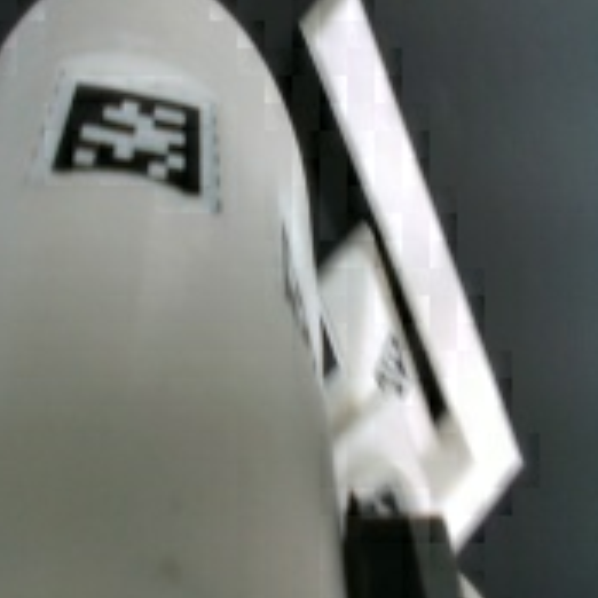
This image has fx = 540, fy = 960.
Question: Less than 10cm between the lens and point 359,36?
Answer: No.

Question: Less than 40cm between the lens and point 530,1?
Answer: Yes.

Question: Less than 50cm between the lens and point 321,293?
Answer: Yes.

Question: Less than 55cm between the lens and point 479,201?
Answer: Yes.

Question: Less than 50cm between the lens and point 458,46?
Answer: Yes.

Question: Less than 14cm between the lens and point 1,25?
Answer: No.

